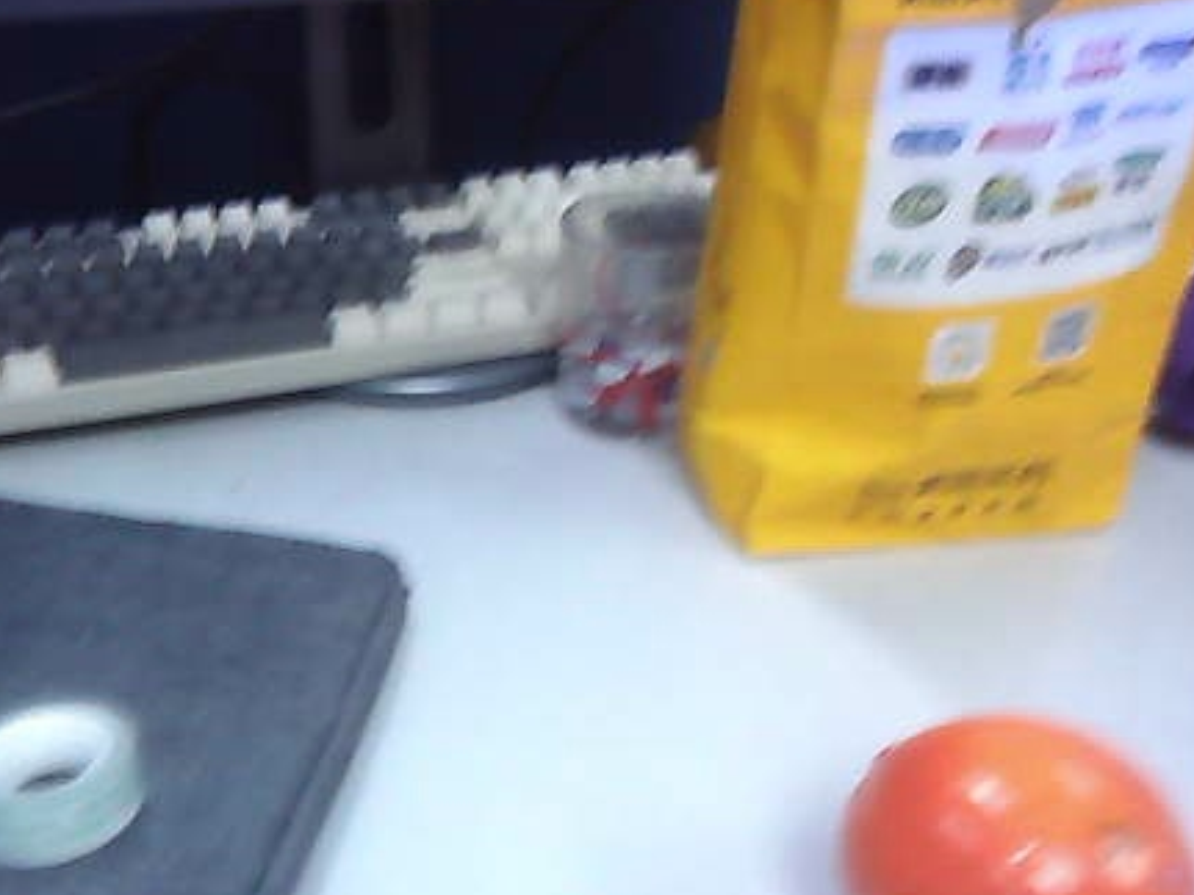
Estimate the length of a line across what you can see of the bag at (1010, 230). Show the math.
True span ≈ 16.0 cm
Edge pixels: (719, 188), (1193, 258)
Span in pixels = √((1193 - 719)² + (258 - 188)²) = 479 px
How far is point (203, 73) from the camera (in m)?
0.65
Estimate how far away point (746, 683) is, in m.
0.42
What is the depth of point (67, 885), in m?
0.32
